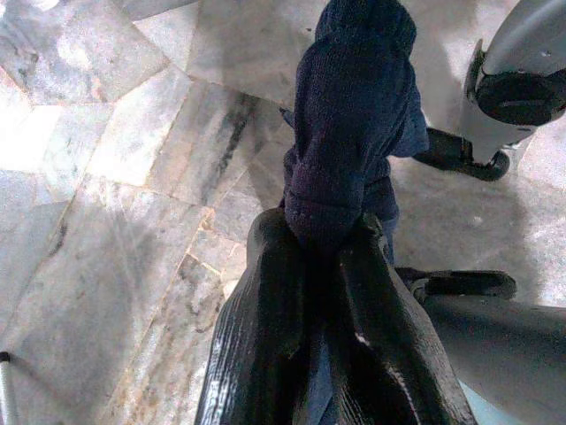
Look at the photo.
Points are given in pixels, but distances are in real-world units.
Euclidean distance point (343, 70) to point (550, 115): 14.4 inches
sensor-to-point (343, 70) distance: 3.0 inches
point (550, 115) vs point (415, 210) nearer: Point (550, 115)
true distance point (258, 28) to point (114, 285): 26.2 inches
